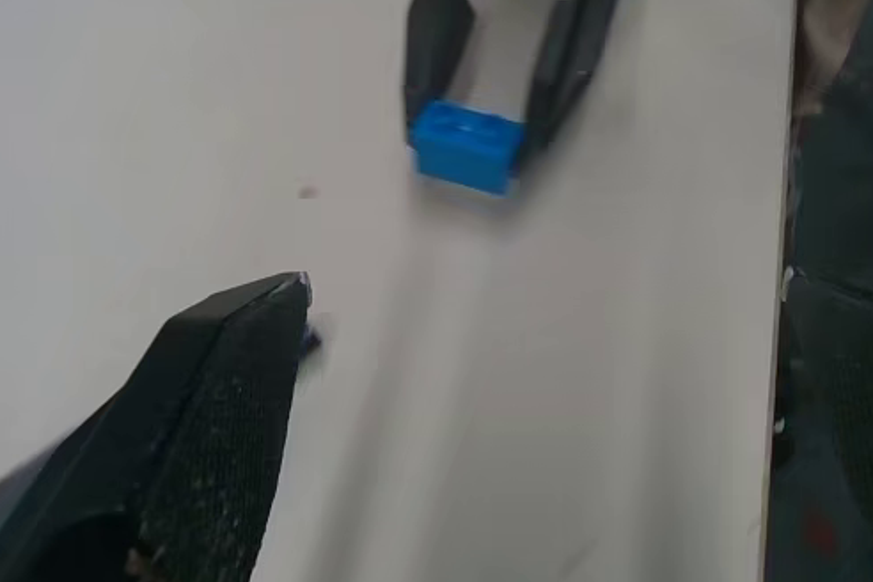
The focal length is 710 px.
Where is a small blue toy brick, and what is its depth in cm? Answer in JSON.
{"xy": [465, 146], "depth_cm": 22.7}
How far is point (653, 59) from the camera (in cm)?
28.3
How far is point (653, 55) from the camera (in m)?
0.28
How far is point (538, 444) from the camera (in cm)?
20.4
